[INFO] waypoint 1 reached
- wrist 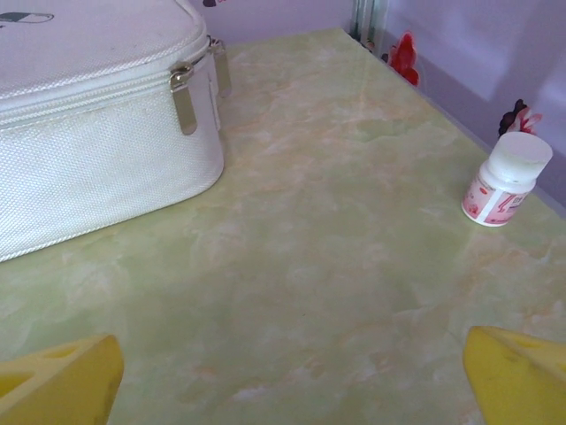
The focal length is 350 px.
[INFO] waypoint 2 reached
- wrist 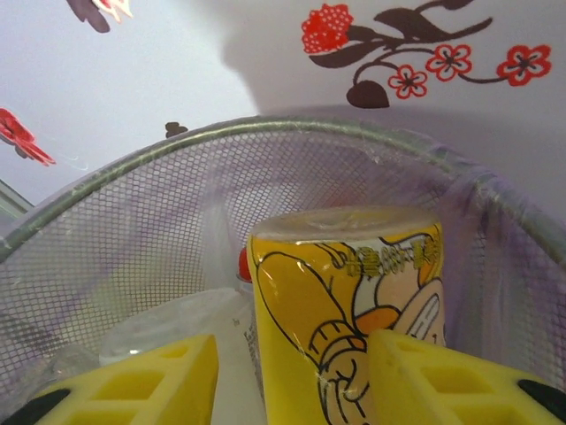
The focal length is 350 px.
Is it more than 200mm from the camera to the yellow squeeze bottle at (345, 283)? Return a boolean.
false
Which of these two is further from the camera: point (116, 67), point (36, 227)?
point (116, 67)
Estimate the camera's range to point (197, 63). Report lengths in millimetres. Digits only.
232
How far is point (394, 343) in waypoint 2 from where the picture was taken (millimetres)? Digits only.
80
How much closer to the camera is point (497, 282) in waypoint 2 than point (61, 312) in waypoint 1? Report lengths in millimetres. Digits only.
56
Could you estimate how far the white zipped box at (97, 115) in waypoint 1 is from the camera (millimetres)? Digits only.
163
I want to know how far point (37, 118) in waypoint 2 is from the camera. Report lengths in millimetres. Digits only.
367
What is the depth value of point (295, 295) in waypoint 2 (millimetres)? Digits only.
93
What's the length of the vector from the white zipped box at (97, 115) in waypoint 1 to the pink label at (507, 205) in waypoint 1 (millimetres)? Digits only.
221
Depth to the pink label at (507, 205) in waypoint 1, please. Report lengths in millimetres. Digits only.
193
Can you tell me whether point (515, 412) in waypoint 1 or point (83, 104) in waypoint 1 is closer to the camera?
point (515, 412) in waypoint 1
